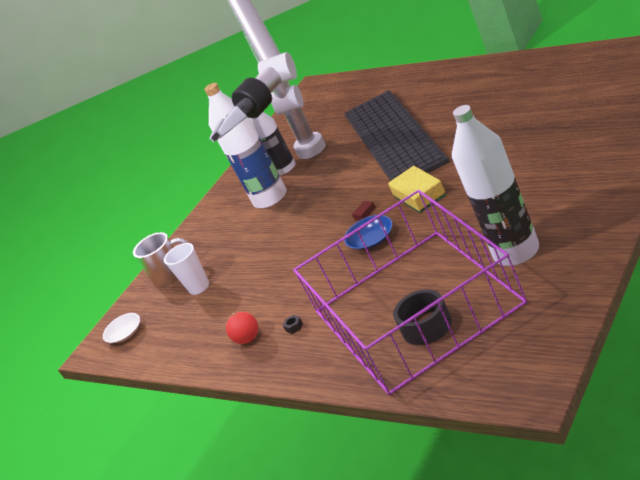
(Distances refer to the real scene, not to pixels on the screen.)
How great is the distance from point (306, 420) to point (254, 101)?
107.4cm

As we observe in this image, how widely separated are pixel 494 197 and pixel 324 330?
413 mm

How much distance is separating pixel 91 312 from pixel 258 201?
4.925 feet

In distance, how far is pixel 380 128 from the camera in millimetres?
2391

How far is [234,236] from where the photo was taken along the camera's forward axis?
2306mm

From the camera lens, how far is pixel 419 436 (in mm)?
2501

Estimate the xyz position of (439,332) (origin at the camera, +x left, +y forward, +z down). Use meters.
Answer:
(-0.206, 1.737, 0.160)

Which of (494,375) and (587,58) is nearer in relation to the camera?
(494,375)

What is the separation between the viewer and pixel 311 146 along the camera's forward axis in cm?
243.2

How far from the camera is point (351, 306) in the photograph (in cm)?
191.8

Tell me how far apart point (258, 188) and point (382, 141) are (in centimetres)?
30.8

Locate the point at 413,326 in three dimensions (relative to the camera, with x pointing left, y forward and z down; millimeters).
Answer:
(-160, 1723, 148)

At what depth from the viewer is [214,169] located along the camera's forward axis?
13.598ft

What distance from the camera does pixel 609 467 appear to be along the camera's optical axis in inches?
86.53

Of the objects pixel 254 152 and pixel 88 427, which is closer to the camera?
pixel 254 152

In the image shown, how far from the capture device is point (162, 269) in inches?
87.78

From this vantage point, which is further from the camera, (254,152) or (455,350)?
(254,152)
